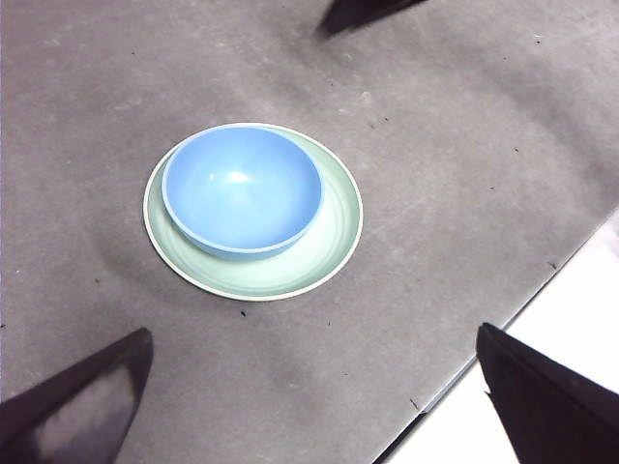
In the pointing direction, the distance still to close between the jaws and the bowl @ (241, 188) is 31.8 cm.
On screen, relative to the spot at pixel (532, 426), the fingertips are higher.
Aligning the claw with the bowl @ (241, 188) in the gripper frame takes 7.6 cm to the left and 4.0 cm down.
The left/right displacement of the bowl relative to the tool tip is 7.6 cm to the left.
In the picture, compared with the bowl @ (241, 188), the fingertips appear lower.
